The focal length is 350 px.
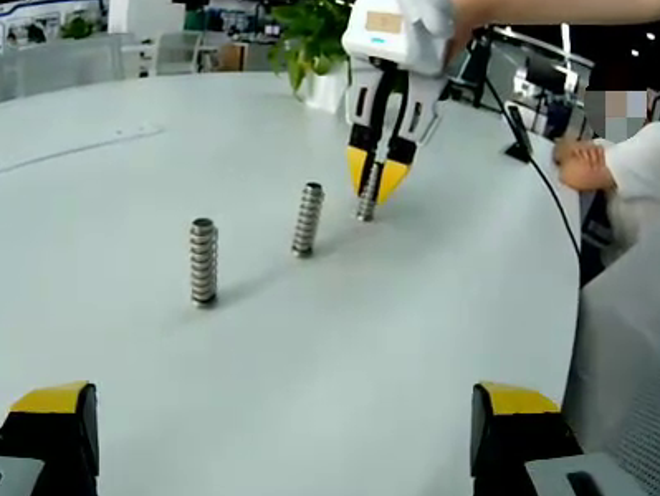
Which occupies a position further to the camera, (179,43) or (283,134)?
(179,43)

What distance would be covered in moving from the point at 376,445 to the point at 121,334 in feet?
0.51

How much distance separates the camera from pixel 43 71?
0.67m

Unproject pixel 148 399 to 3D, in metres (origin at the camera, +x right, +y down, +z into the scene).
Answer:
(-0.089, 0.078, 0.147)

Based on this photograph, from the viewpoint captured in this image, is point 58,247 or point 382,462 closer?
point 382,462

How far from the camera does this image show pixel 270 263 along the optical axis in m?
0.26

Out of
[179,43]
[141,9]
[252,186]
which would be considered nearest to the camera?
[252,186]

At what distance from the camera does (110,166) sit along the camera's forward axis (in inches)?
13.81

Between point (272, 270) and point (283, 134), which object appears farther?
point (283, 134)

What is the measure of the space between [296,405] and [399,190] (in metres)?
0.32

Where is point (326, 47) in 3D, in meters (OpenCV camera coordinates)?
(0.006, -0.393, 0.608)

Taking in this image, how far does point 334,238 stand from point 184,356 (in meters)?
0.17

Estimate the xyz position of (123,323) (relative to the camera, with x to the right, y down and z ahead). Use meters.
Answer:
(-0.123, 0.047, 0.181)

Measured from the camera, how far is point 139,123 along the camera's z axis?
1.651 ft

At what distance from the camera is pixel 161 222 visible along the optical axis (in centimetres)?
27.6

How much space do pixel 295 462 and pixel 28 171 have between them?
444 mm

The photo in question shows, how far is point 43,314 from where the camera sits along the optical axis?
0.16m

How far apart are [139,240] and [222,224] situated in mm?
73

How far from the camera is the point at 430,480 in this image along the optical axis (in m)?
0.14

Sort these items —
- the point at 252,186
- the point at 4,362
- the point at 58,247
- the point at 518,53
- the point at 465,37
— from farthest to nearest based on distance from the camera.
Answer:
1. the point at 518,53
2. the point at 252,186
3. the point at 465,37
4. the point at 58,247
5. the point at 4,362

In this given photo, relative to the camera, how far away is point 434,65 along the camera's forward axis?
0.722ft

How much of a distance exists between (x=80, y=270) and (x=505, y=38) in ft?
22.55

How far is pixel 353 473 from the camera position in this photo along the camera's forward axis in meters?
0.14
